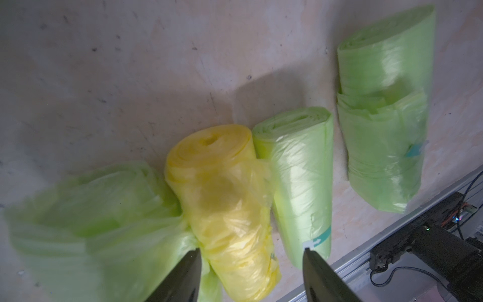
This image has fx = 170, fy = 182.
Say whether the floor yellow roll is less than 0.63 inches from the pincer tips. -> no
